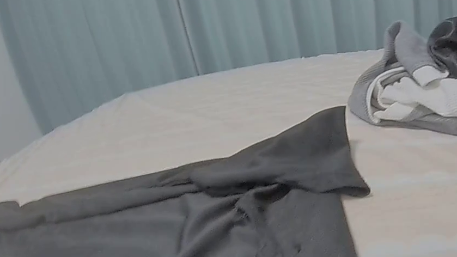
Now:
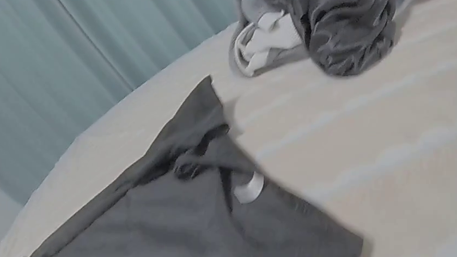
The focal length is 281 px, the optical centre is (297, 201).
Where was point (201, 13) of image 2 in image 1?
[296, 30]
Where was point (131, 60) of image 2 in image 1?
[209, 45]
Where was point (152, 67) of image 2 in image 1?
[226, 61]
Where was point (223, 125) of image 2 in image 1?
[361, 178]
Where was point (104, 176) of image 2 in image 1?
[152, 156]
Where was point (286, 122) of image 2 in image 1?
[454, 215]
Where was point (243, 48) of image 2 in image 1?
[380, 90]
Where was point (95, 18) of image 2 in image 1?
out of view
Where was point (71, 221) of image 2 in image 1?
[93, 193]
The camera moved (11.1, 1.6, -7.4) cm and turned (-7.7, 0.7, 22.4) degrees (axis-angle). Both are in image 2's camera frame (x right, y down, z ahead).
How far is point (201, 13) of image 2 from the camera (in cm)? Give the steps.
Same point in image 1: (296, 30)
Lens distortion: too large to triangulate
Depth ≈ 126.0 cm
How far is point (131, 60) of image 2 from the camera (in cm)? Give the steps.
Same point in image 1: (209, 45)
Lens distortion: too large to triangulate
Depth ≈ 134.8 cm
